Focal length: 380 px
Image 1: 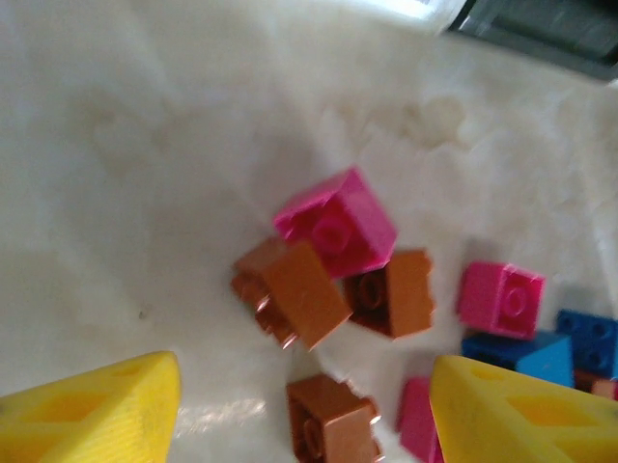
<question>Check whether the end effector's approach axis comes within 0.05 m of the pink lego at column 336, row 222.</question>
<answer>yes</answer>
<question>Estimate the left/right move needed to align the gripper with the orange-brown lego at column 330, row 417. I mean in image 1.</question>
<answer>right 0.008 m</answer>
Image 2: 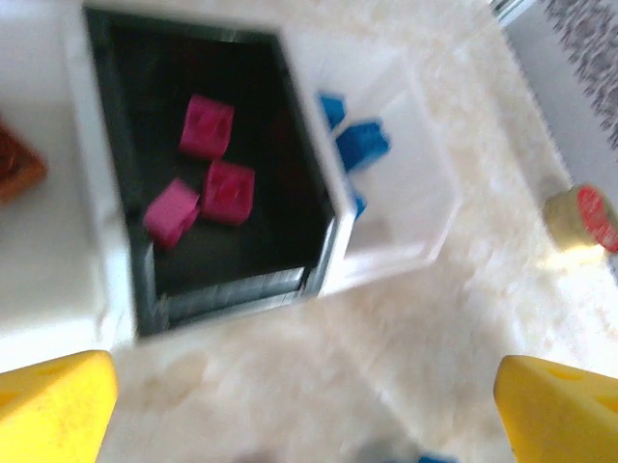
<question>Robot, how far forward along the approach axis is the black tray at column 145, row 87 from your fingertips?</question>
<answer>~0.209 m</answer>
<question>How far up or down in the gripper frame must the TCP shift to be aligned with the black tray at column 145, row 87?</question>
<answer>up 0.049 m</answer>
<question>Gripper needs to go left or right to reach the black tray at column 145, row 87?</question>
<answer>left</answer>
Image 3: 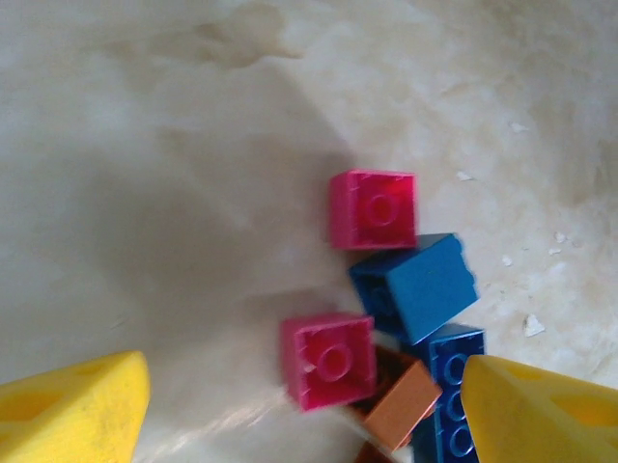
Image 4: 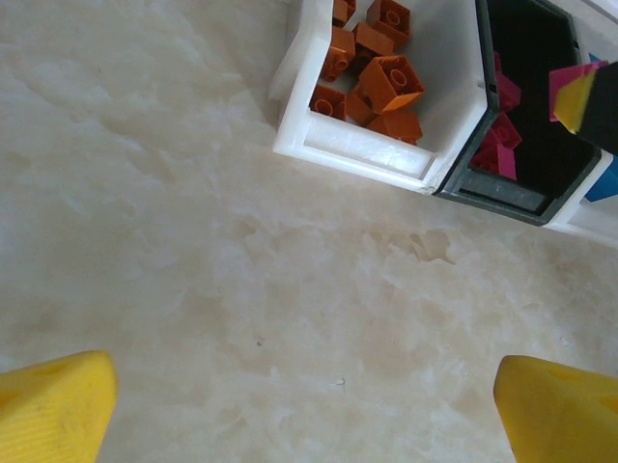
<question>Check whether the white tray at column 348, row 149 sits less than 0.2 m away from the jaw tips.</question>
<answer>yes</answer>
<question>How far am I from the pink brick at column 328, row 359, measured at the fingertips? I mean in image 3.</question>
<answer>~0.058 m</answer>
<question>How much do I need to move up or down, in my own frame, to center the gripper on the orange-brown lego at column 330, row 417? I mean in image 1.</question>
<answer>down 0.039 m</answer>
